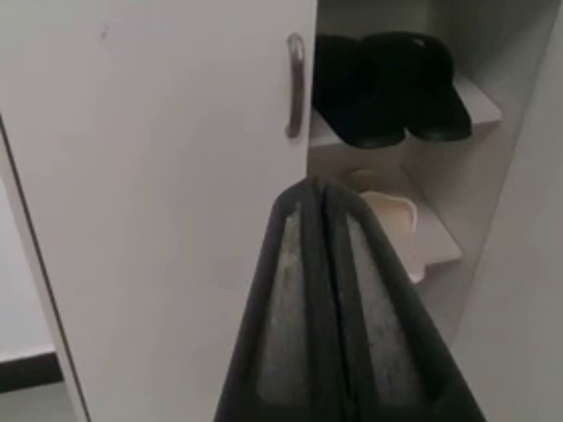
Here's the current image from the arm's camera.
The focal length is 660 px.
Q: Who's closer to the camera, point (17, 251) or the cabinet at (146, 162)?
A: Should be the cabinet at (146, 162).
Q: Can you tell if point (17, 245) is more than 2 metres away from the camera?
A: no
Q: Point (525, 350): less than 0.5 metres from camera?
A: no
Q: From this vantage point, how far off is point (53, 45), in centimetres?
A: Around 48 centimetres.
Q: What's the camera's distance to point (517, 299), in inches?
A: About 32 inches from the camera.
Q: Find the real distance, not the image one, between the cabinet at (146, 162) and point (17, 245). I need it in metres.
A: Straight line: 0.47 metres.
